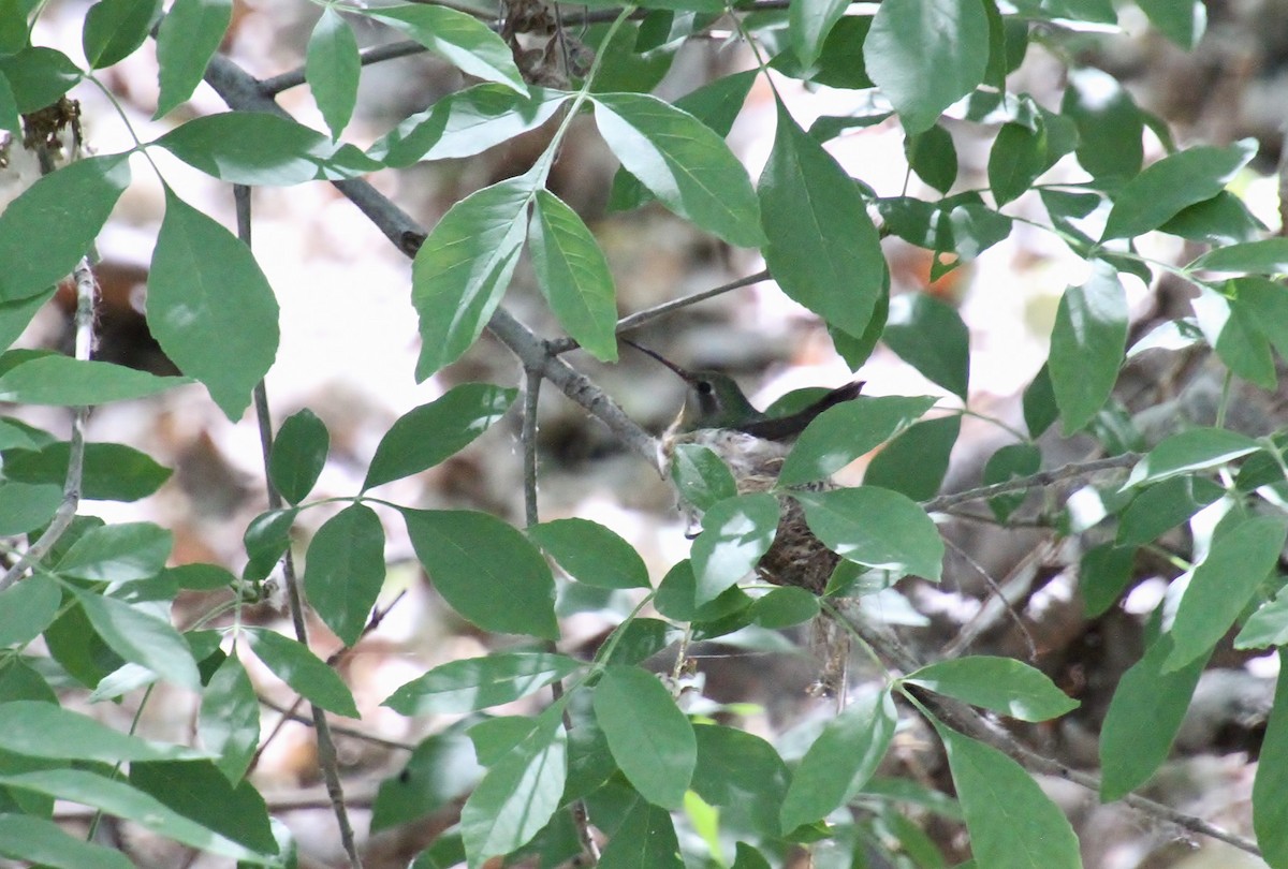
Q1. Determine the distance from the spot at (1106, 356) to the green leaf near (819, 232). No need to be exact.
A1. 8 cm

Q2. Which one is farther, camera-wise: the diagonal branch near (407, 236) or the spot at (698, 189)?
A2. The diagonal branch near (407, 236)

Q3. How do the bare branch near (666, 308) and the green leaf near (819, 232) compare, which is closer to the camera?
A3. The green leaf

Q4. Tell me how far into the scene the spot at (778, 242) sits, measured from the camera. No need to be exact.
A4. 49 cm

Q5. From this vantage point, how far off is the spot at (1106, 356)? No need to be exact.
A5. 50 cm

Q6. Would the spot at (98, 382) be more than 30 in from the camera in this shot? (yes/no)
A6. No

